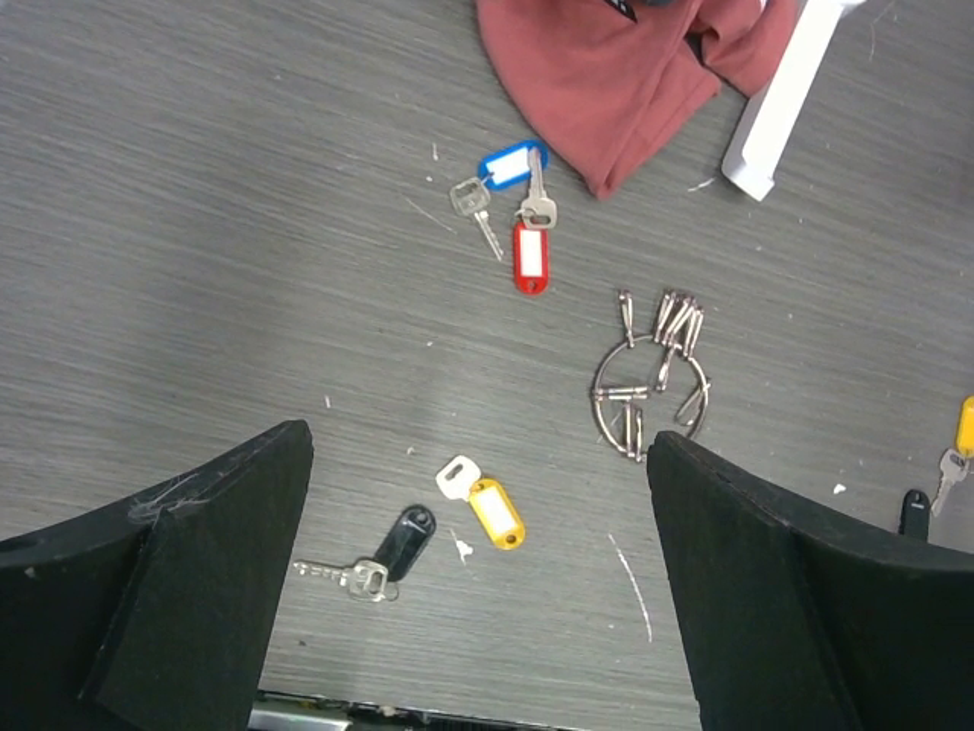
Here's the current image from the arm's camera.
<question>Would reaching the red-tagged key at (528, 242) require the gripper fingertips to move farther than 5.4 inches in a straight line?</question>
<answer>yes</answer>
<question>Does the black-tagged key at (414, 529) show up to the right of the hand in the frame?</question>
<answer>no</answer>
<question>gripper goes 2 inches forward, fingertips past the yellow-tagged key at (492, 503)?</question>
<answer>no</answer>
